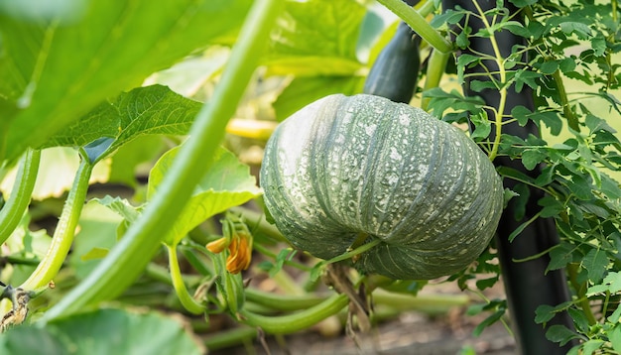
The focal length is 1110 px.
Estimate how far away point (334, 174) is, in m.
1.079
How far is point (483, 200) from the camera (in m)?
1.088
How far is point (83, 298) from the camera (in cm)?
80.4
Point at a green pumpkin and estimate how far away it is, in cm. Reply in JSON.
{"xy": [381, 185], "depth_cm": 106.8}
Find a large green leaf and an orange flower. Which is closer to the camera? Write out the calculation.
Large green leaf: pixel (132, 117), depth ~ 112.1 cm
Orange flower: pixel (239, 253), depth ~ 126.7 cm
Depths: 112.1 < 126.7
Closer: large green leaf
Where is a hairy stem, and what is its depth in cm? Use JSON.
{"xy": [62, 230], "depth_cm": 109.4}
